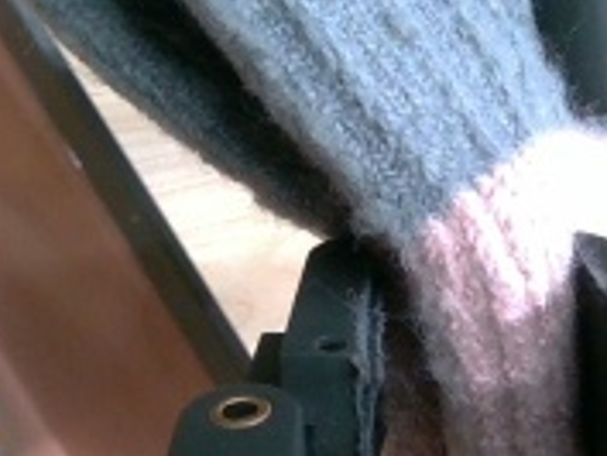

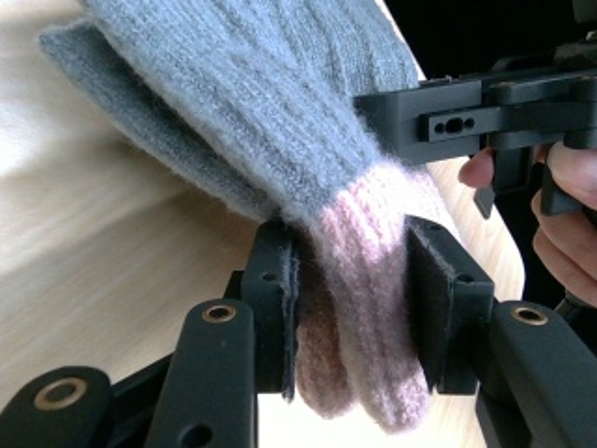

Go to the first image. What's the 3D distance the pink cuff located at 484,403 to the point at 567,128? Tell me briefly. Estimated: 4.6 cm.
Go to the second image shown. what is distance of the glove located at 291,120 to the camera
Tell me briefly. Estimated at 8.9 cm.
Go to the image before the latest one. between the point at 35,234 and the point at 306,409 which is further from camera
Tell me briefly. I'd go with the point at 35,234.
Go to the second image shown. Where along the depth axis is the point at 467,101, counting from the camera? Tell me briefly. The depth is 12.3 cm.
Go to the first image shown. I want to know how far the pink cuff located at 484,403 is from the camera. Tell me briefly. Its depth is about 8.5 cm.
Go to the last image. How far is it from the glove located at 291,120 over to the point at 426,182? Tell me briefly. 5.8 cm or so.
